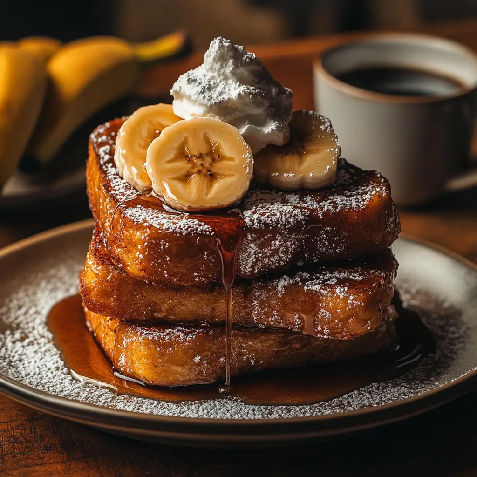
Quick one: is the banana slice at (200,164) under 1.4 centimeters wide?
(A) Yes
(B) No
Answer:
B
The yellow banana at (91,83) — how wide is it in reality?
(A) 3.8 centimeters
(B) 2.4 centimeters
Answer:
A
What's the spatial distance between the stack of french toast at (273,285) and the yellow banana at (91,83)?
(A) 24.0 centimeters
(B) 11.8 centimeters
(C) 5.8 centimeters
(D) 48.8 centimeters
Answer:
A
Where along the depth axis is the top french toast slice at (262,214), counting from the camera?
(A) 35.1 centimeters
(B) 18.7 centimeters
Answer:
A
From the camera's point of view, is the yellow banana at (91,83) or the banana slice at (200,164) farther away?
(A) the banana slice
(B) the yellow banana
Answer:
B
